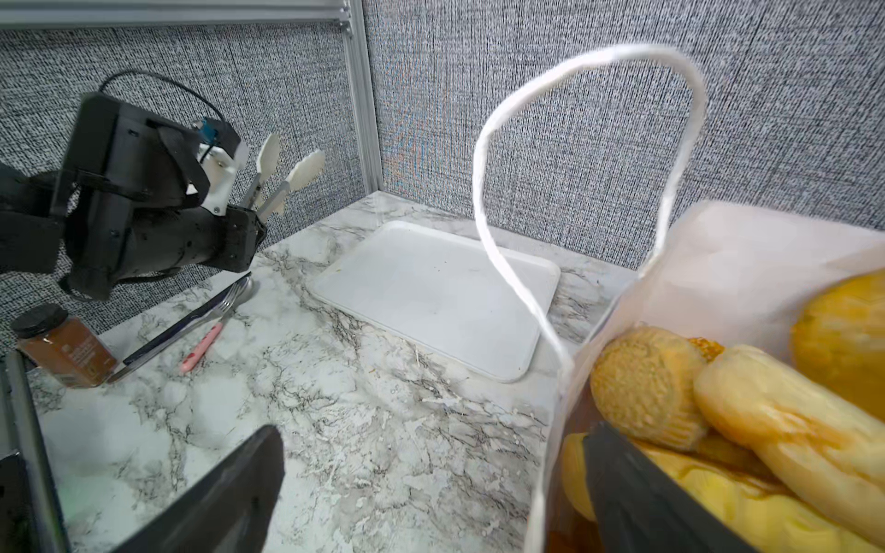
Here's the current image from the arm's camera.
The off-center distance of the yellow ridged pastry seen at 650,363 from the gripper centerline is 5 inches to the right.
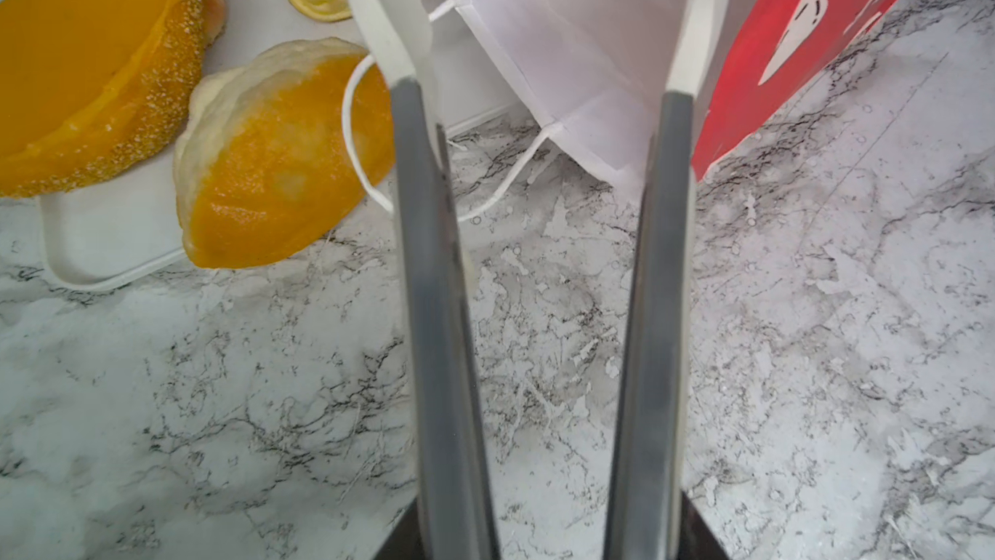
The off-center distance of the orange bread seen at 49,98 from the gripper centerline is 10 inches to the left.
